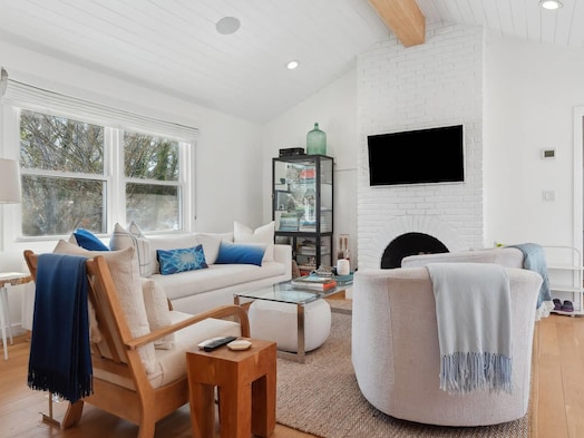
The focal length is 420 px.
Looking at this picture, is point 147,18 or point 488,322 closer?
point 488,322

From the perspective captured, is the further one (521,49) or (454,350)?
(521,49)

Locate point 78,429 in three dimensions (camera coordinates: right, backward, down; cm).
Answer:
(-101, -206, 100)

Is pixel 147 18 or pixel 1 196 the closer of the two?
pixel 1 196

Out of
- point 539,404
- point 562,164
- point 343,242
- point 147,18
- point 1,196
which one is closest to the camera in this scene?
point 539,404

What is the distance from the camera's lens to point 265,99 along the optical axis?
568 cm

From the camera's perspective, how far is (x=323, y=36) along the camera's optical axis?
185 inches

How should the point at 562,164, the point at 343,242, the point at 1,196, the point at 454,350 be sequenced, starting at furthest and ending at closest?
the point at 343,242, the point at 562,164, the point at 1,196, the point at 454,350

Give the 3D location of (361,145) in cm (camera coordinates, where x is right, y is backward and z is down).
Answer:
(86, -515, -91)

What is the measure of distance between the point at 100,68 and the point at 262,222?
117 inches

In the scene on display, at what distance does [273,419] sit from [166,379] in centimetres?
53

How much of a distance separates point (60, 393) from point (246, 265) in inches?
110

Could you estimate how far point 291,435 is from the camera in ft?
6.41

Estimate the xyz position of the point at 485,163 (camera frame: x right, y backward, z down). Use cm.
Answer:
(210, -445, -60)

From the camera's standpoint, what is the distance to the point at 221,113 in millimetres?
5607

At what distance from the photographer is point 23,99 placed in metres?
3.58

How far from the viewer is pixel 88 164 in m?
4.21

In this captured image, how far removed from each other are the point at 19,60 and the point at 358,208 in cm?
368

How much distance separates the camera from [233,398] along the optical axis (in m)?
1.72

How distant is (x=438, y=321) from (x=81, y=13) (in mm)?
3468

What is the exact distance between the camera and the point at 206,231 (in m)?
5.43

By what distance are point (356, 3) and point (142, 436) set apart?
4.21 meters

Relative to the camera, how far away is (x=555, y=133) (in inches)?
172
